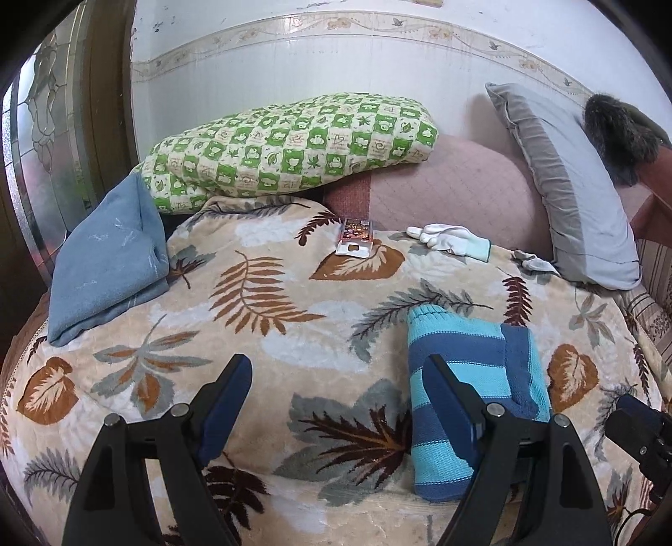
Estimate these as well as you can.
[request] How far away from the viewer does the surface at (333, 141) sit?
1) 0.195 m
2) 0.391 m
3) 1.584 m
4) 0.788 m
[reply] 2
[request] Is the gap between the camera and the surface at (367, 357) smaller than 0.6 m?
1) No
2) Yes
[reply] 2
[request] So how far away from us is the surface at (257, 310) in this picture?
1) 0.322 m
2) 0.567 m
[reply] 1
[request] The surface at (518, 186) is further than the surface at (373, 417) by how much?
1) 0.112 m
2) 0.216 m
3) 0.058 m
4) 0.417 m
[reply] 2
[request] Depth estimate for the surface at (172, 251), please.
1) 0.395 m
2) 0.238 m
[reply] 1
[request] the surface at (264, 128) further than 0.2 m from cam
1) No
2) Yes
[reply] 2
